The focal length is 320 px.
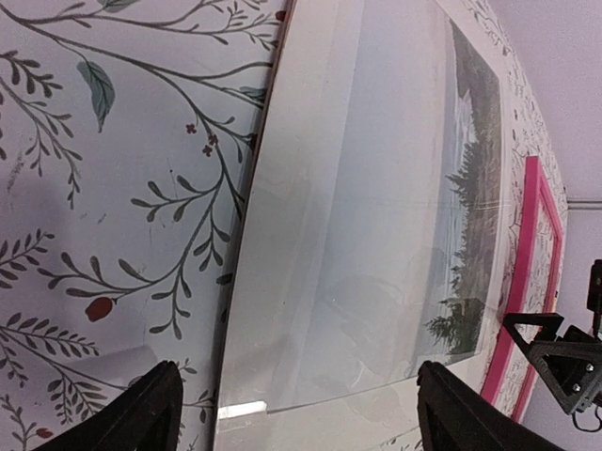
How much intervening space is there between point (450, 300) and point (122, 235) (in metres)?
0.23

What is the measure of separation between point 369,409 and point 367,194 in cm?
13.5

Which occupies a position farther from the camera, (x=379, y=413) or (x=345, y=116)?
(x=379, y=413)

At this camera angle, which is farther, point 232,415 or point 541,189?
point 541,189

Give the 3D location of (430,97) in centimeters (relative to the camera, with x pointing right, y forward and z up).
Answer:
(9.5, 20.6, 8.9)

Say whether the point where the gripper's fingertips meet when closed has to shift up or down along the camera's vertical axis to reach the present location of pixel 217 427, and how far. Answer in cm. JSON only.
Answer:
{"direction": "down", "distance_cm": 4.0}

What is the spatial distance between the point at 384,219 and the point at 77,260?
0.492ft

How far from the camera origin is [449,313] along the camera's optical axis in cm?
22.7

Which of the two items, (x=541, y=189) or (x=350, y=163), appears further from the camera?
(x=541, y=189)

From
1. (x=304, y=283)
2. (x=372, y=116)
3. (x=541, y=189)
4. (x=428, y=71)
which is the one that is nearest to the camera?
(x=304, y=283)

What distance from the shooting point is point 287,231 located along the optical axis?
5.41 inches

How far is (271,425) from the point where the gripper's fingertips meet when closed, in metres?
0.07

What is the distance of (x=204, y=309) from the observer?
11.9 centimetres

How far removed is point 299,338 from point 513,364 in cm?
46.1

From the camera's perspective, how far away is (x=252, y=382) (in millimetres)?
129

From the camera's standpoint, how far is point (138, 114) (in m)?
0.10

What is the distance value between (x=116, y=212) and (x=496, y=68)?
415mm

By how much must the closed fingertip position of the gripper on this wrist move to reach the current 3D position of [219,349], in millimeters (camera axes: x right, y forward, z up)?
(-33, 29, -1)

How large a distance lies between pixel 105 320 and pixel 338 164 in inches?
4.82

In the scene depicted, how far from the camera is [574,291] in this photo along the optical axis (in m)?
0.64

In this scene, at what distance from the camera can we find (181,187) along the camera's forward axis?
112 mm

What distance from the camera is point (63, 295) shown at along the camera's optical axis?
0.286 ft

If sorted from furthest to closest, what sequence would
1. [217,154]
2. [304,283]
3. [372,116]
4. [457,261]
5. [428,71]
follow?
[457,261]
[428,71]
[372,116]
[304,283]
[217,154]

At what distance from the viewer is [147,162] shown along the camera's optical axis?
0.10 meters

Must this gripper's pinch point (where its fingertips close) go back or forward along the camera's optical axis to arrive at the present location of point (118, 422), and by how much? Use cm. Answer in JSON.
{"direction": "back", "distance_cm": 3.7}

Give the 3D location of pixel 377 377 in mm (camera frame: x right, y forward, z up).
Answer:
(49, 179, -97)

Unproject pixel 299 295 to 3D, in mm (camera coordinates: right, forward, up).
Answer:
(1, 143, -34)
